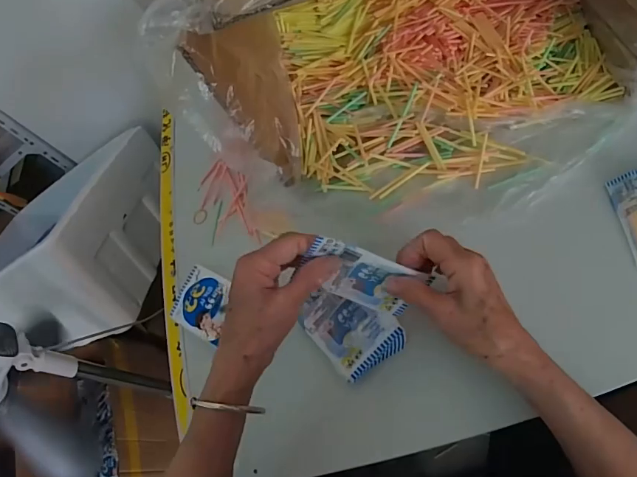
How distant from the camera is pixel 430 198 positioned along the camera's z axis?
44.9cm

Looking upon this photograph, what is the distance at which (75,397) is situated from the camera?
110.2 cm

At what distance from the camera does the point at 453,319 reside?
1.009 ft

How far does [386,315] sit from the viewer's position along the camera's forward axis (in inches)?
15.98

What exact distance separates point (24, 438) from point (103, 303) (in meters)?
0.273

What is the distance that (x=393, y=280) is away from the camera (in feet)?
1.150

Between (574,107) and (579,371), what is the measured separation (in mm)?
281

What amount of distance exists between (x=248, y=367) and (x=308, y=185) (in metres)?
0.248

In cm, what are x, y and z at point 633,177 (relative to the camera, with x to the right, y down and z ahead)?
(30.9, -7.5, 37.1)

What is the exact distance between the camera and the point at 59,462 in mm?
517

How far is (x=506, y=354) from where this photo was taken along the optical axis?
291mm

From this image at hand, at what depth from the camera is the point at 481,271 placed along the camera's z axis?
1.018ft

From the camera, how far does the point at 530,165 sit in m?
0.425

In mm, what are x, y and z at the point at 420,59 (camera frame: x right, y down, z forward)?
(112, -210, 485)

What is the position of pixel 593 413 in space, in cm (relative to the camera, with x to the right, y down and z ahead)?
(20.2, 12.2, 26.8)

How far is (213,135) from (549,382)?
0.335 m
